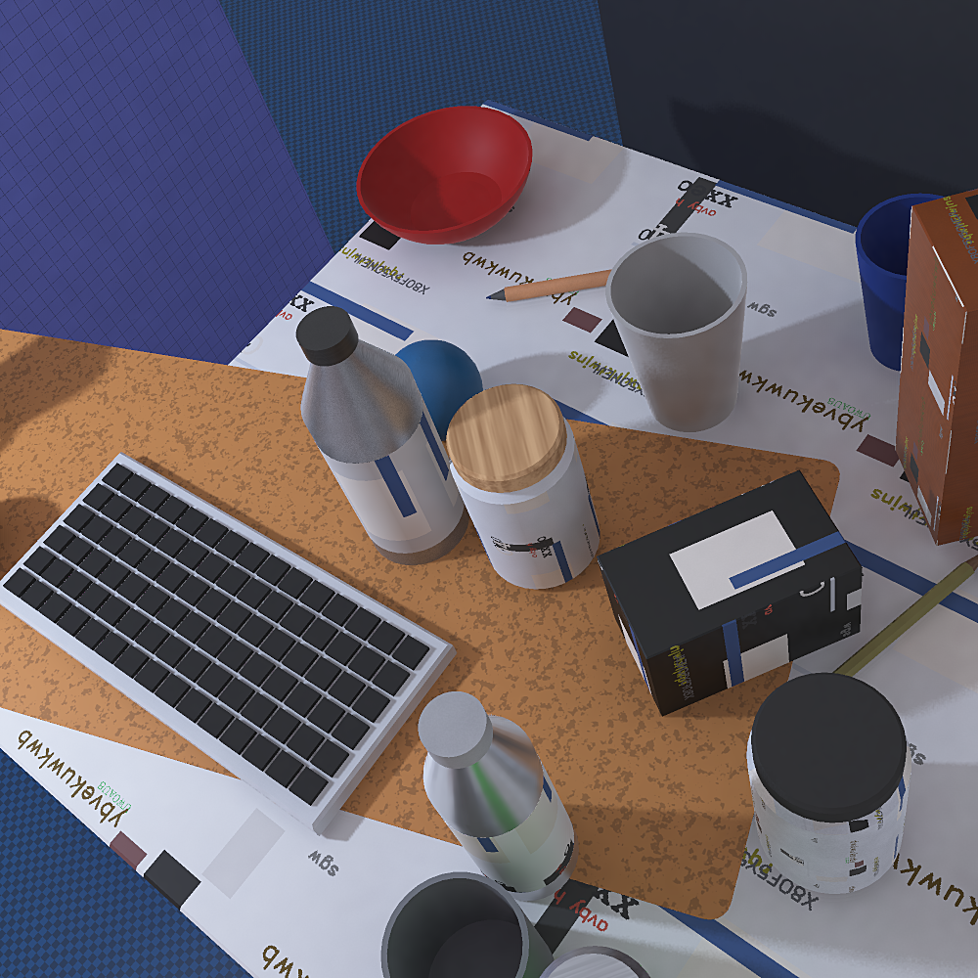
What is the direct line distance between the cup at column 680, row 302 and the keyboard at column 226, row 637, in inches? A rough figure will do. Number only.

14

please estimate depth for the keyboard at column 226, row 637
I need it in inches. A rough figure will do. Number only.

30

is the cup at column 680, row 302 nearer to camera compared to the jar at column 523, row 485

no

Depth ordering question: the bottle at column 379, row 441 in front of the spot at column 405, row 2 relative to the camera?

yes

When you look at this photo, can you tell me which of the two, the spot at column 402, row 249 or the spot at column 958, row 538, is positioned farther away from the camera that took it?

spot at column 402, row 249

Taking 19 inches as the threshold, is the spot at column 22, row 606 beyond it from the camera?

yes

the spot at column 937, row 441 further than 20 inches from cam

yes

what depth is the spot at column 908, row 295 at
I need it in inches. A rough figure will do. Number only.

25

